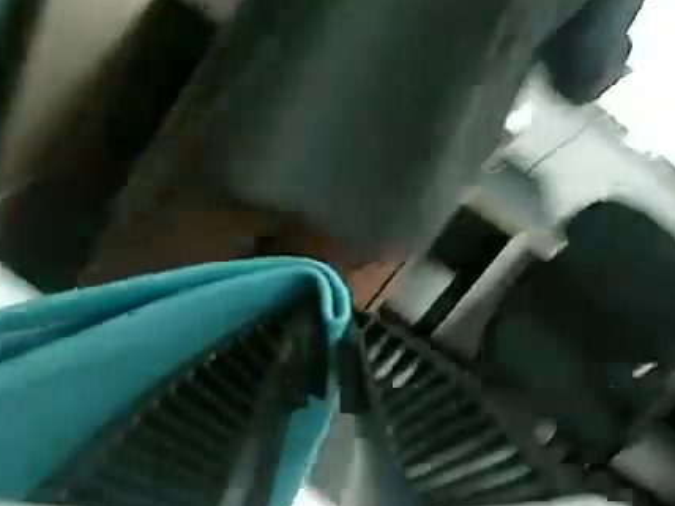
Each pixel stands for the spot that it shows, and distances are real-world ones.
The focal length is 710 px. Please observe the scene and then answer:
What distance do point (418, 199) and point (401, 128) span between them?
132 mm

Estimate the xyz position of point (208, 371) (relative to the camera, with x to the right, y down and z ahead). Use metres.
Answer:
(-0.019, 0.018, 0.109)

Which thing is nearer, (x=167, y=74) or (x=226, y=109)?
(x=226, y=109)

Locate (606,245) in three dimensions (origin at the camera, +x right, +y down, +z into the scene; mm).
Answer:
(790, -23, 2063)

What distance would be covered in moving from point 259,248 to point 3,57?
2.840ft

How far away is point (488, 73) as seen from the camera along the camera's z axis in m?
1.107

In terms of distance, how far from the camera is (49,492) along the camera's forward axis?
0.086 m

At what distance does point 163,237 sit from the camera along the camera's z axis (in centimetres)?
123.4

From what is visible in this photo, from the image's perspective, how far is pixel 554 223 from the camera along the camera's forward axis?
217.3 centimetres

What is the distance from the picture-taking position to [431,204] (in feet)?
3.996

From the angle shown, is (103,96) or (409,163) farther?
(103,96)

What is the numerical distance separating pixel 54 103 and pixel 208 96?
1010mm

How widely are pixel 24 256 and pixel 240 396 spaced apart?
190.4cm

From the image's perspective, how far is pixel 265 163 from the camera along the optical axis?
43.55 inches

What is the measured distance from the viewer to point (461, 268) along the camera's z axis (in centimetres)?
228.9

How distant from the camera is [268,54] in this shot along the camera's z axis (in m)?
1.085

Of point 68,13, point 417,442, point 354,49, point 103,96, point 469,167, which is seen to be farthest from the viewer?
point 103,96

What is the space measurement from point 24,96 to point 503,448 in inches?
76.50

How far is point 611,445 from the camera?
1994 millimetres

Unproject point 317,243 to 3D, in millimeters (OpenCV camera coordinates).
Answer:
(-34, -17, 1245)

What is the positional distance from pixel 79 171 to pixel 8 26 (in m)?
0.683

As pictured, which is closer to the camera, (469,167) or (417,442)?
(417,442)

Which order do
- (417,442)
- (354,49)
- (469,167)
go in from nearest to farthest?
(417,442)
(354,49)
(469,167)
